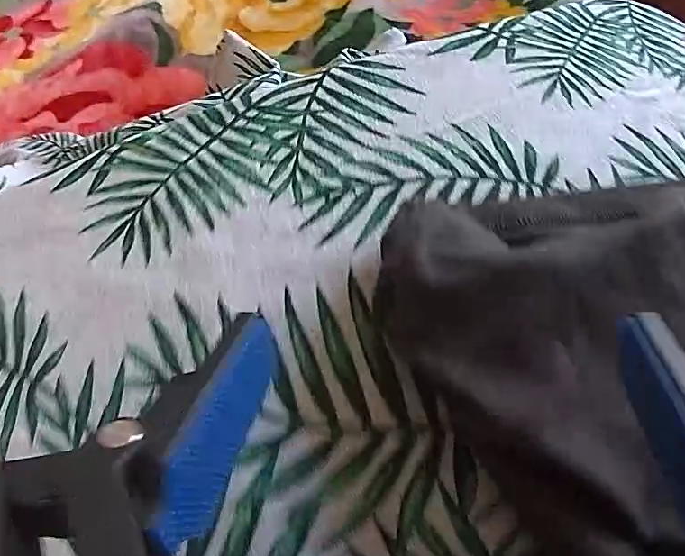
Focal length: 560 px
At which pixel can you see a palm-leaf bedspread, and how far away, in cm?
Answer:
x=278, y=189, 21.7 centimeters
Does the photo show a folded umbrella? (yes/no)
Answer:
no
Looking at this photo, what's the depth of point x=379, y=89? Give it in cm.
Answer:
24.6
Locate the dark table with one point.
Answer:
not in view
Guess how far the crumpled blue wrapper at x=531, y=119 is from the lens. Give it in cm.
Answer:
not in view
